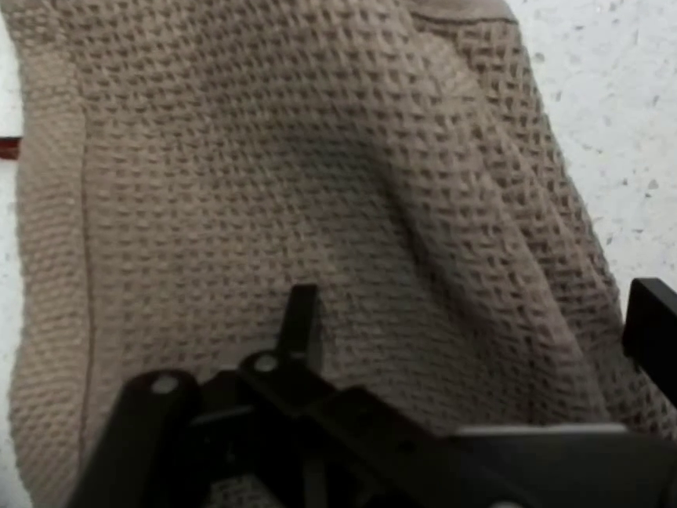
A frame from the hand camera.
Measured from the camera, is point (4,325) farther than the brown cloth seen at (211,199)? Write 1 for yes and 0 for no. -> 1
